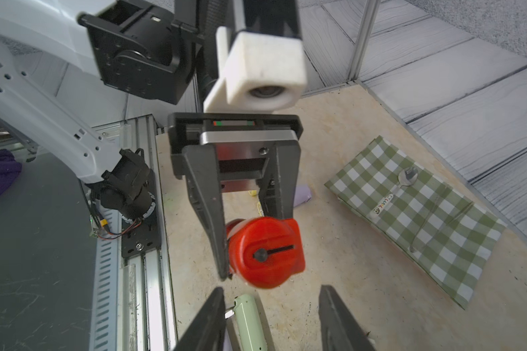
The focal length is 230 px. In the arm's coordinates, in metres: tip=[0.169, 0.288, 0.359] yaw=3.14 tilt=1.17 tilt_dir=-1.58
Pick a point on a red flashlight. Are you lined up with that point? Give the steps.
Red flashlight: pixel (265, 251)
Where the gripper would land if it went straight down: (272, 347)
Error right in the image ≈ -0.006 m
Error up in the image ≈ 0.019 m
Image right, in the arm's axes = (cos(yaw), sin(yaw)) = (cos(3.14), sin(3.14)) = (-1.000, 0.002)
Image up, in the arm's axes = (-sin(yaw), cos(yaw)) = (-0.002, -1.000)
Move = error right · image right + error up · image up = -0.006 · (-1.000, 0.002) + 0.019 · (-0.002, -1.000) = (0.006, -0.019) m
Target = tip + move = (0.169, 0.288) + (0.006, -0.019) = (0.175, 0.269) m
Length of the move = √(0.006² + (-0.019)²) = 0.01992 m
Lined up (within 0.02 m)? 0.01992 < 0.02, so yes
